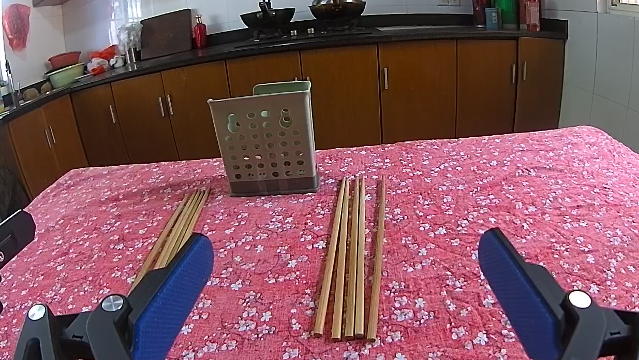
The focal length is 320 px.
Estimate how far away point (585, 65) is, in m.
1.398
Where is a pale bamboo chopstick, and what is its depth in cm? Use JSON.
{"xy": [337, 213], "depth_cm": 37.7}
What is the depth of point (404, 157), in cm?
52.1
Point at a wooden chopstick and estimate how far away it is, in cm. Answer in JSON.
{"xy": [360, 259], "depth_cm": 29.9}
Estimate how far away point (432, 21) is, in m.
1.992
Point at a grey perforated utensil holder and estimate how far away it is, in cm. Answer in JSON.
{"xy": [265, 129], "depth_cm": 39.9}
